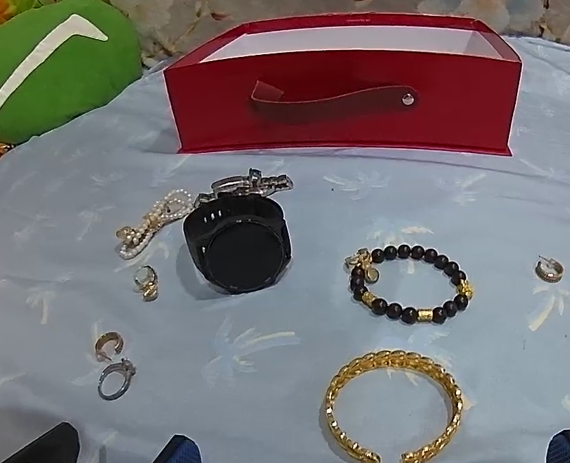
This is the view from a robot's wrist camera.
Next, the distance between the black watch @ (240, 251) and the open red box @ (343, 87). 7.8 in
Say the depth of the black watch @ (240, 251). 9.2 in
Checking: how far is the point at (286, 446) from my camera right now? 6.4 in
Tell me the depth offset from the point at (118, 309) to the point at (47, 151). 12.2 in
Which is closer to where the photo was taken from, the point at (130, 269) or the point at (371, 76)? The point at (130, 269)
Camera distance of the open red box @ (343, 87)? 14.1 in
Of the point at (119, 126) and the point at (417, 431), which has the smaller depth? The point at (417, 431)
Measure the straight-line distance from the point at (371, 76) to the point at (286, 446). 11.8 in
